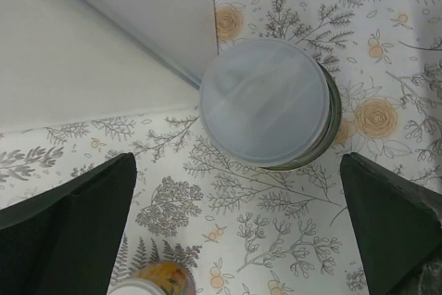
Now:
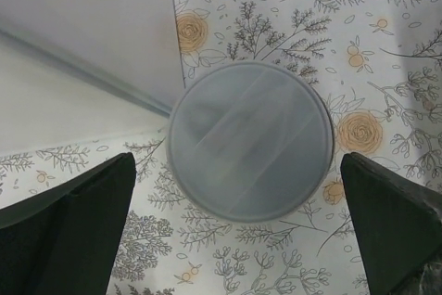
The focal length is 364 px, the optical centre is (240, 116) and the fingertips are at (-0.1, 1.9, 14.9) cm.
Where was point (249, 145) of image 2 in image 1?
[261, 104]
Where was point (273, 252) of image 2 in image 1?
[290, 220]
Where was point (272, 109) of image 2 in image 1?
[282, 76]
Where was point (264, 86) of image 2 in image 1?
[277, 58]
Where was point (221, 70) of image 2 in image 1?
[244, 44]
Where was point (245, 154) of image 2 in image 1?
[258, 111]
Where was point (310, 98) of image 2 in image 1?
[315, 70]
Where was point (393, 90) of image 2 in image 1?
[409, 80]
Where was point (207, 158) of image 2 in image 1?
[226, 115]
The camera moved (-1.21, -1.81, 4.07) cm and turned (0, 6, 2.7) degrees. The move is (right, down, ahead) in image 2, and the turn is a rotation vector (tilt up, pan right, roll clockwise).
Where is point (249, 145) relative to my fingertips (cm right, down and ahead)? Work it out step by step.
In image 1: (261, 104)
Lens distortion: small
Corrected for the turn = (261, 104) rotated by (0, -6, -2.7) degrees = (222, 104)
Shift in y = 104 − 145 = -41 px
Pixels from centre = 104 − 116 = -12 px
Depth = (focal length × move down − pixels from centre × move ahead) ÷ shift = (364 × (-1.81) − (-12) × 4.07) ÷ (-41) = (-658.84 − (-48.84)) ÷ (-41) = -610 ÷ (-41) = 14.9 cm
Right of the camera = (x − centre x) × depth ÷ focal length = (249 − 240) × 14.9 ÷ 364 = 0.4 cm
Down from the camera = (y − centre y) × depth ÷ focal length = (145 − 116) × 14.9 ÷ 364 = 1.2 cm
Offset = (right, down, depth) − fingertips = (0.4, 1.2, 14.9) − (-0.1, 1.9, 14.9) = (0.5, -0.7, 0.0) cm
Between the fingers? yes
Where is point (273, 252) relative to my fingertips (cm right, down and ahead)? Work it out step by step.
In image 1: (290, 220)
Lens distortion: small
Corrected for the turn = (290, 220) rotated by (0, -6, -2.7) degrees = (256, 217)
Shift in y = 217 − 252 = -35 px
Pixels from centre = 217 − 116 = 101 px
Depth = (focal length × move down − pixels from centre × move ahead) ÷ shift = (364 × (-1.81) − 101 × 4.07) ÷ (-35) = (-658.84 − 411.07) ÷ (-35) = -1069.91 ÷ (-35) = 30.6 cm
Right of the camera = (x − centre x) × depth ÷ focal length = (273 − 240) × 30.6 ÷ 364 = 2.8 cm
Down from the camera = (y − centre y) × depth ÷ focal length = (252 − 116) × 30.6 ÷ 364 = 11.4 cm
Offset = (right, down, depth) − fingertips = (2.8, 11.4, 30.6) − (-0.1, 1.9, 14.9) = (2.9, 9.5, 15.7) cm
Between the fingers? no
